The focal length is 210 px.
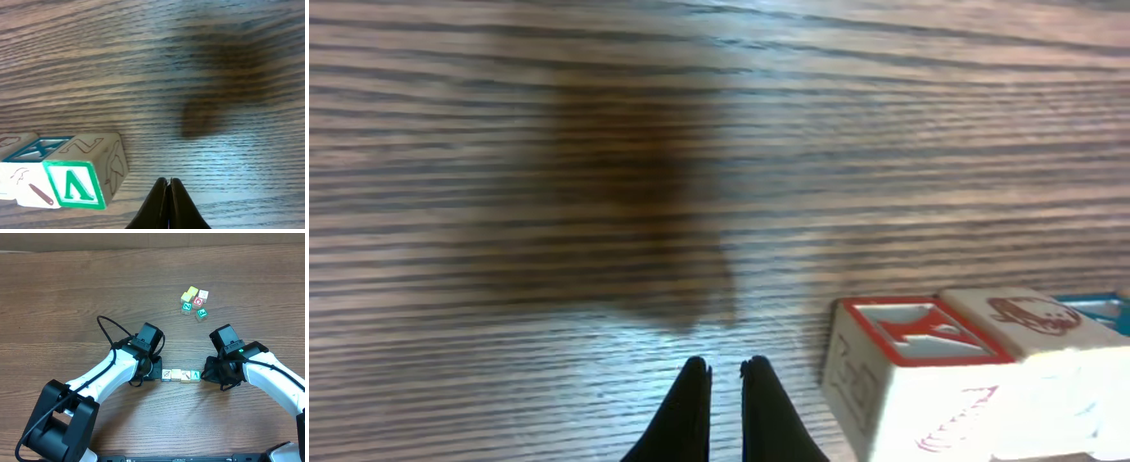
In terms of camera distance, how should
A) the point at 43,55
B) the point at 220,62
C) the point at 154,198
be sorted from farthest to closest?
1. the point at 43,55
2. the point at 220,62
3. the point at 154,198

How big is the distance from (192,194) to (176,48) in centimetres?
8.7

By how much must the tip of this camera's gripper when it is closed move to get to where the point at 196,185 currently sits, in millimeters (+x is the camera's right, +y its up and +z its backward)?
(20, -8, -28)

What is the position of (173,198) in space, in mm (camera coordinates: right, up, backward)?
(7, -29, -72)

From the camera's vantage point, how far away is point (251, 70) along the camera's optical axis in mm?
91

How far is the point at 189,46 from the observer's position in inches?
3.75

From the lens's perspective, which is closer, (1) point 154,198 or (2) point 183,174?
(1) point 154,198

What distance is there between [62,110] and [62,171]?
0.134 ft

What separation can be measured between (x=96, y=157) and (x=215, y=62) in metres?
0.07

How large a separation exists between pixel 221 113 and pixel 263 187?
0.164 feet

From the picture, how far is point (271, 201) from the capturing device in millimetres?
112

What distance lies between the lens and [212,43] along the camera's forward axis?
0.09 m

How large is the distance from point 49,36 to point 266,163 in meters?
0.14

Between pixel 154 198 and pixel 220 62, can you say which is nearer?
pixel 154 198

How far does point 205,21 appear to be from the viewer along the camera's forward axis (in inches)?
3.51

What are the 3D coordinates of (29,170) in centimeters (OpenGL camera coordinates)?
(-6.4, -2.9, -11.2)

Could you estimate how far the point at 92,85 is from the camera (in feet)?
0.39

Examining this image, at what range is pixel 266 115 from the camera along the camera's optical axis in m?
0.10

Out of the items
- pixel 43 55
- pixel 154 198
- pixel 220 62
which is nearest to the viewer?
pixel 154 198

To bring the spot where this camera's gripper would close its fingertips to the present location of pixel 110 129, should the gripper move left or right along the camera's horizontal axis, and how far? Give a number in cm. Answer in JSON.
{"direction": "left", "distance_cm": 3.2}

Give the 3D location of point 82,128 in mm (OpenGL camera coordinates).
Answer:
(-43, -8, -131)

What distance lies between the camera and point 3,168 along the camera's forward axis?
0.12m

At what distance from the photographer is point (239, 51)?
0.09 m

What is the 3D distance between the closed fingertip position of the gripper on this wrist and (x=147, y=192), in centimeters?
4.5

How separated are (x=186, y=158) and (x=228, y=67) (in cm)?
5.5

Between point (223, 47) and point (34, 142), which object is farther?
point (34, 142)

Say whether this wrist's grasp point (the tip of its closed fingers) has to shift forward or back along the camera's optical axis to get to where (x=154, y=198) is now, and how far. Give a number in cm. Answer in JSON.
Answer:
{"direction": "back", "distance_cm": 2.3}
